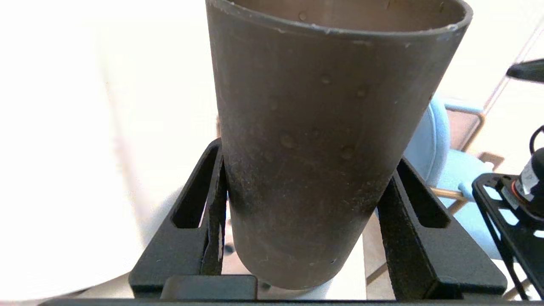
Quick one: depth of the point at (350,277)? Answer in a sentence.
I'd say 24.4 cm.

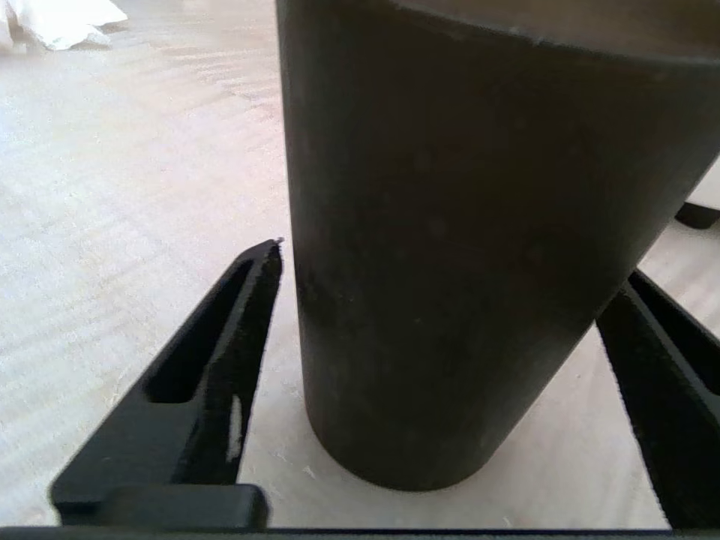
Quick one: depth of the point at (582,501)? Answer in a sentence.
I'd say 14.1 cm.

